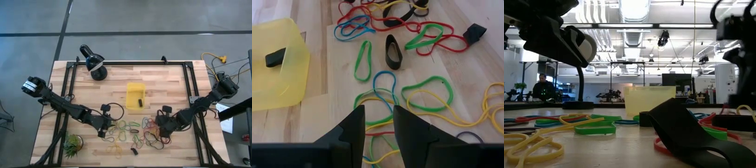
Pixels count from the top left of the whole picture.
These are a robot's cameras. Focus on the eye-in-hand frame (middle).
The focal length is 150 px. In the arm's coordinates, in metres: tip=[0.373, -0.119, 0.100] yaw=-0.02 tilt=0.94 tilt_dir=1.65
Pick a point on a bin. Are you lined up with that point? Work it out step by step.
Bin: at (253, 74)
Where the gripper would land if it went straight down: (384, 141)
Error right in the image: about -0.232 m
Error up in the image: about 0.124 m
Image right, in the arm's axes = (cos(yaw), sin(yaw)) = (cos(-0.02), sin(-0.02)) = (1.000, -0.020)
Image up, in the arm's axes = (-sin(yaw), cos(yaw)) = (0.020, 1.000)
Move = error right * image right + error up * image up = -0.232 * (1.000, -0.020) + 0.124 * (0.020, 1.000) = (-0.230, 0.129) m
Goal = tip + move = (0.373, -0.119) + (-0.230, 0.129) = (0.143, 0.010) m
Distance to move = sqrt((-0.230)^2 + 0.129^2) = 0.264 m
Lined up (within 0.02 m)? 0.264 >= 0.02, so no
